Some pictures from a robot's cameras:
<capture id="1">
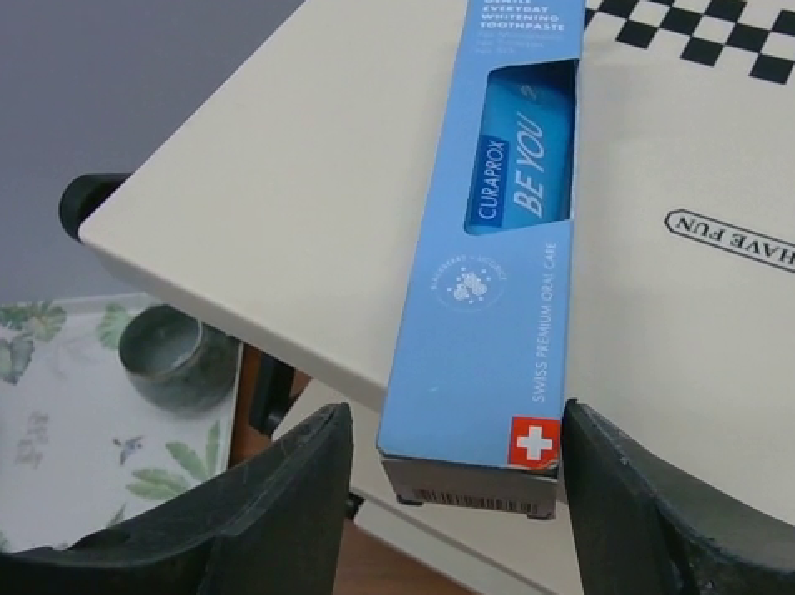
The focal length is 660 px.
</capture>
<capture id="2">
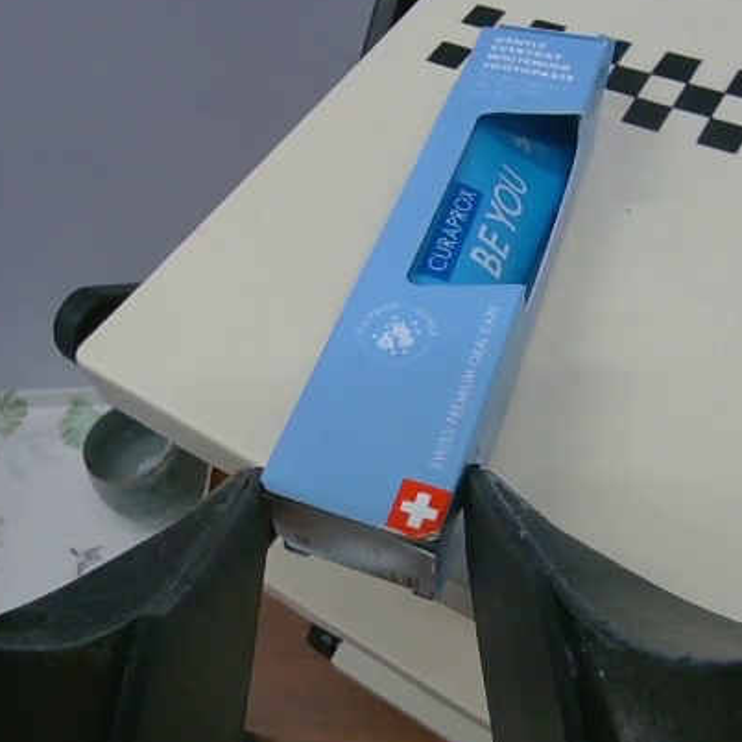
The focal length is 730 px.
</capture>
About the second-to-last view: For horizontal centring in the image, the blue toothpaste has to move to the left.
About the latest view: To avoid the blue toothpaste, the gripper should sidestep left.
